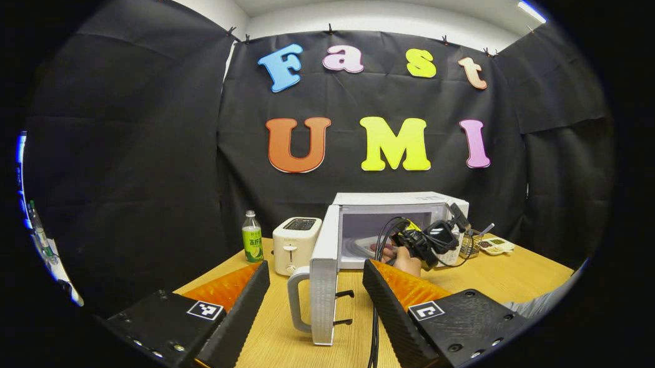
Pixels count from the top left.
From the viewpoint of this photo, the spot at pixel <274, 309> is thirty-four centimetres away.
The spot at pixel <301, 29> appears at a camera distance of ninety-one centimetres.
In camera coordinates, the spot at pixel <233, 104> has a depth of eighty-nine centimetres.
The spot at pixel <203, 198> lies at roughly seventy-nine centimetres from the camera.
By my estimate, the spot at pixel <180, 260> is sixty-three centimetres from the camera.
Straight-line distance, the spot at pixel <301, 29> to the spot at pixel <221, 80>: sixty-seven centimetres.
